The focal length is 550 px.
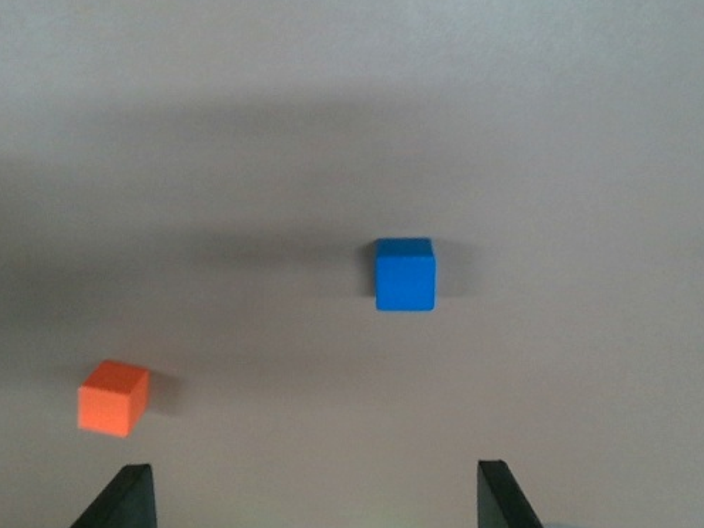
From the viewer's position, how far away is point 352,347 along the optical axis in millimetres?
539

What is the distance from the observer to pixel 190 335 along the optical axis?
547 millimetres

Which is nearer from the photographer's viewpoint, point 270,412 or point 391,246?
point 391,246

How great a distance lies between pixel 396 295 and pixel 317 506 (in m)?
0.303

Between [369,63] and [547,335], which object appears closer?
[369,63]

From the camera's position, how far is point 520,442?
0.567m

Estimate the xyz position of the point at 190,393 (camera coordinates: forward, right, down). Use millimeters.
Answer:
(572, -169, 136)

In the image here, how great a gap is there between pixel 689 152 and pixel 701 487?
1.191 feet

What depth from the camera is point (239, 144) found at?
47.5cm

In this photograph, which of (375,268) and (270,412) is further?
(270,412)

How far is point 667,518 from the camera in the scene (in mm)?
591

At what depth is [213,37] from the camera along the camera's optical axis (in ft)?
1.456

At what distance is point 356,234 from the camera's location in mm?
497

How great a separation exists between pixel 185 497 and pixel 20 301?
0.282 meters

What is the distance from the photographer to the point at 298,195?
488mm

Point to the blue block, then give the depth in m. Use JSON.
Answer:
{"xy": [405, 274], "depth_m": 0.456}

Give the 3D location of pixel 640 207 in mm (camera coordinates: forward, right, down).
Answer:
(470, 248, -48)

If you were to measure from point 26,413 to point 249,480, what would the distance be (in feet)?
0.839
